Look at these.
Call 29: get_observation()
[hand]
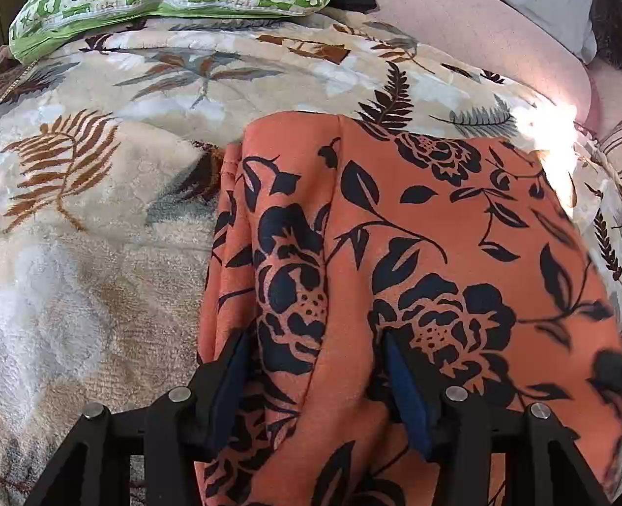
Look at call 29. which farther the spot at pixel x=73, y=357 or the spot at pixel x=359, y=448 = spot at pixel x=73, y=357
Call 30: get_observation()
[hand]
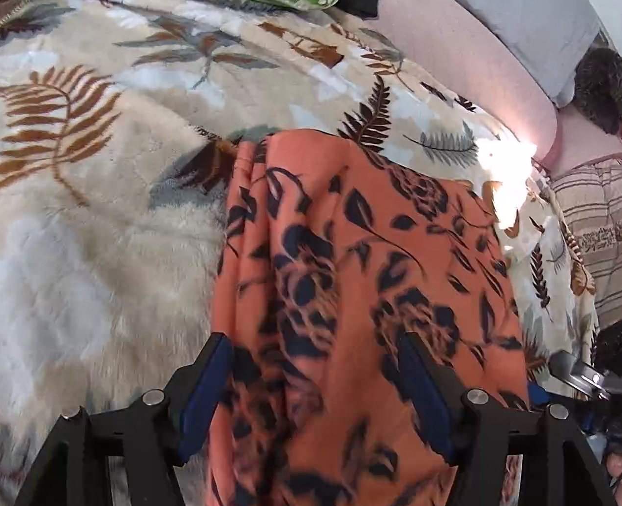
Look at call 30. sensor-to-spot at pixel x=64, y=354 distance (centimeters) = 10.1
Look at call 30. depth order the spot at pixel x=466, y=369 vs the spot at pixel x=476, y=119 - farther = spot at pixel x=476, y=119
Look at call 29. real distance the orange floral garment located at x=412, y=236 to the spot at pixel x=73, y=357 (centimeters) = 17.5
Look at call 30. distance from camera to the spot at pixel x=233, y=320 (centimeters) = 13.5
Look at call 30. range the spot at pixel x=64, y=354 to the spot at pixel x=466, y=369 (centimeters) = 22.9
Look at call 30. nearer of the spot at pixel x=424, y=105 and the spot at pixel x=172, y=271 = spot at pixel x=172, y=271
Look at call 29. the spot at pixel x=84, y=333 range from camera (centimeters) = 11.3
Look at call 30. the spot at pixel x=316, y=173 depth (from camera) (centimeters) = 16.0
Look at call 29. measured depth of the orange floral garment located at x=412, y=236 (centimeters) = 13.7
